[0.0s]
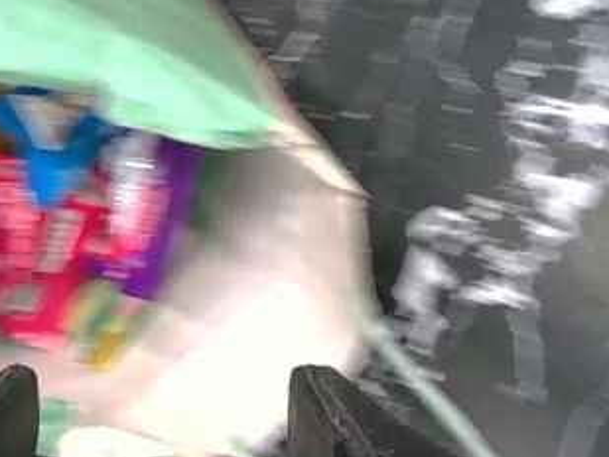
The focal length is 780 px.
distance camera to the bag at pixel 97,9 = 0.227m
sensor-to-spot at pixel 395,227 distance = 0.368m
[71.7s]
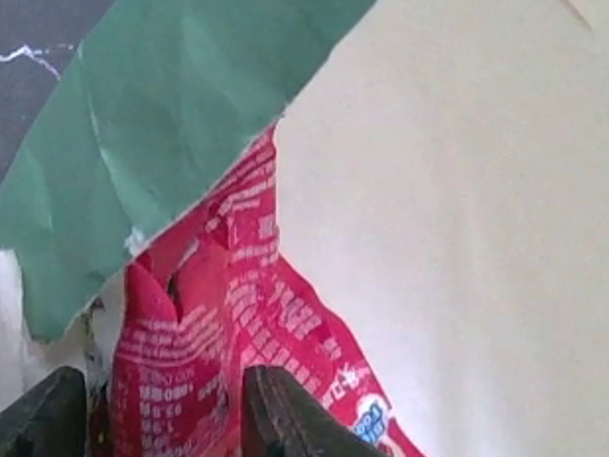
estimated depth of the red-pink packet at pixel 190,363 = 0.125m
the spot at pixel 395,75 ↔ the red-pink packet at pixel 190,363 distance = 0.148m
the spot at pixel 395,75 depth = 0.248m
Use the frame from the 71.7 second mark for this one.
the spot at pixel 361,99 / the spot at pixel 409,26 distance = 0.041m
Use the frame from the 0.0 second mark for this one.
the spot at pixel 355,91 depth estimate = 0.384m
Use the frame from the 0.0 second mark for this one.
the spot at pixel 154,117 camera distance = 0.222m
